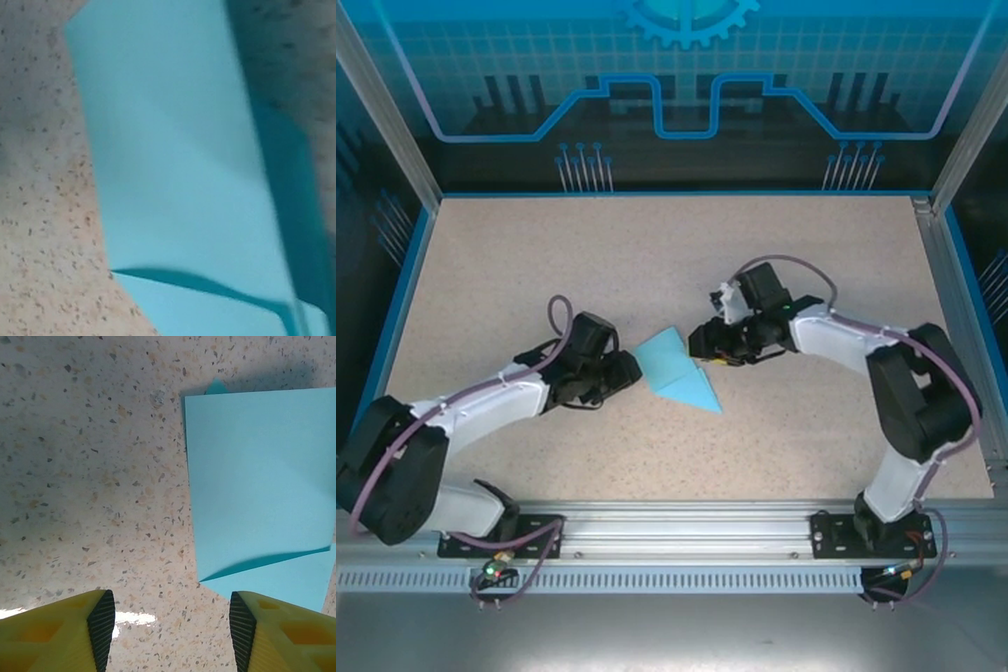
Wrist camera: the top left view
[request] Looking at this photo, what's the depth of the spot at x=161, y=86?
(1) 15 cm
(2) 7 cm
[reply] 1
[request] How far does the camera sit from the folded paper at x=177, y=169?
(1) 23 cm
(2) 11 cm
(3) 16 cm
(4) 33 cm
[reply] 3
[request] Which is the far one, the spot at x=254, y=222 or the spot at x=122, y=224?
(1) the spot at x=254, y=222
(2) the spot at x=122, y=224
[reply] 2
